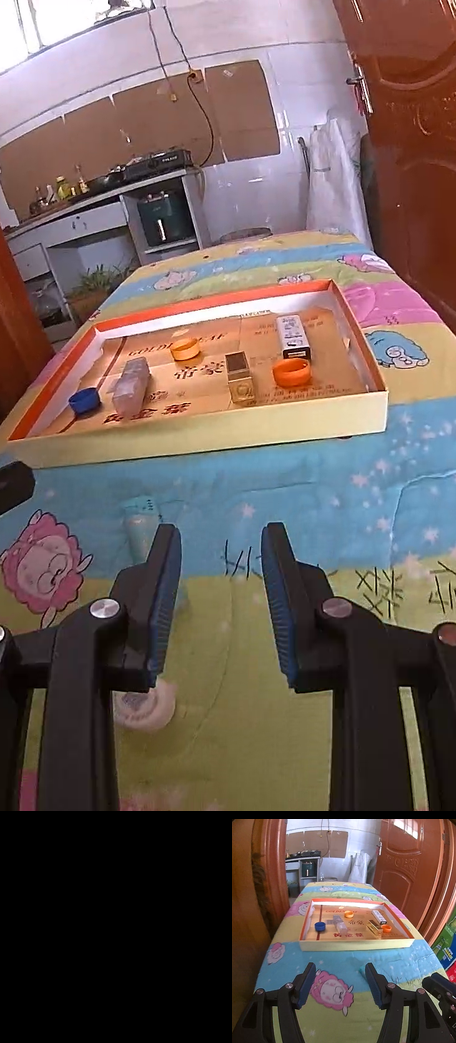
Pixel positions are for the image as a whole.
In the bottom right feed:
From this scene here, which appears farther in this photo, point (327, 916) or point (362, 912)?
point (362, 912)

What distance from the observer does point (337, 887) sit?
62.5 centimetres

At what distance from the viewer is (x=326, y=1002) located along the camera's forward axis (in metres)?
0.147

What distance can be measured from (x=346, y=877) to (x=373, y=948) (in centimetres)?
224.9

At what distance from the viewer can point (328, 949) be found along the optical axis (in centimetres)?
22.9

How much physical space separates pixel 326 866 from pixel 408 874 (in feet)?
5.811

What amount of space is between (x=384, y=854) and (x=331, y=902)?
1011 mm

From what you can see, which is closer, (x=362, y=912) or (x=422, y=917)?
(x=362, y=912)

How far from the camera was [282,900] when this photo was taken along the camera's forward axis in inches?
13.29

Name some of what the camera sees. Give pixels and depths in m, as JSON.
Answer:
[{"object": "tray", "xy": [355, 945], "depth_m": 0.232}]

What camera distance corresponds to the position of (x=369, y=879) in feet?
5.160

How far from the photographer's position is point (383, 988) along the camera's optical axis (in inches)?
2.78

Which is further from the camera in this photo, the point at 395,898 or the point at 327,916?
the point at 395,898

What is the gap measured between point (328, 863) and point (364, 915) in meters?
2.064

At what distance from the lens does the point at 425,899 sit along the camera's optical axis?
21.63 inches

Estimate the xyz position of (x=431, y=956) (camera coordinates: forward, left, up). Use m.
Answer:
(0.245, -0.277, -0.076)

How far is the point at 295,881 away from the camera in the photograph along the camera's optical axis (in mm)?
1729

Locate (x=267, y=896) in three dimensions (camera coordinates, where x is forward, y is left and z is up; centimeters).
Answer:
(24.3, 22.5, 10.6)
